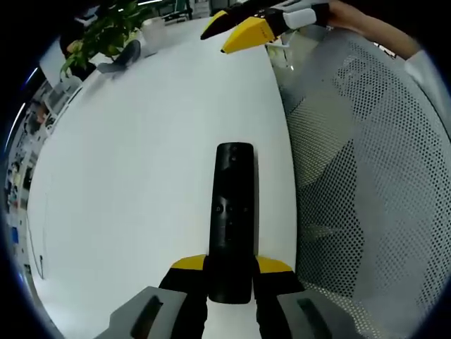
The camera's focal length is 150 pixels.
How much jaw opening does the black remote control require?
a) 3.4 centimetres b) 13.1 centimetres c) 1.8 centimetres d) 6.7 centimetres
a)
